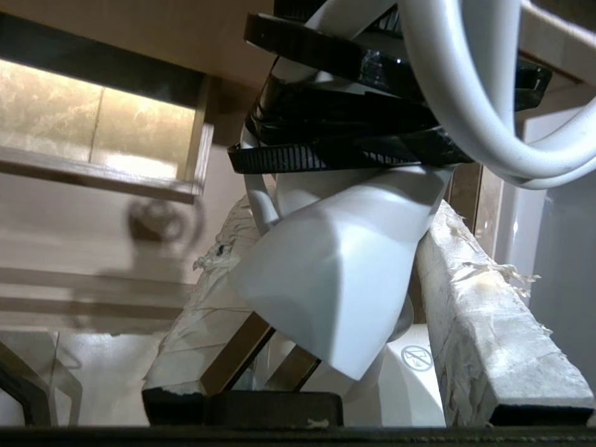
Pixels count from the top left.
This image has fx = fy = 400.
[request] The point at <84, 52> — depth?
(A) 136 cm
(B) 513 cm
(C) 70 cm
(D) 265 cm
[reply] C
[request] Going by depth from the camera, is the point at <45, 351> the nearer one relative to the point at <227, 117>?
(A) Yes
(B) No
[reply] B
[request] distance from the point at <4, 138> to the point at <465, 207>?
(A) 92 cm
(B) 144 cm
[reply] A
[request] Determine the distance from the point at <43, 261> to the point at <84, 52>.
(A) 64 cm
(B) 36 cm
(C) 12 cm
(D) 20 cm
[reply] B
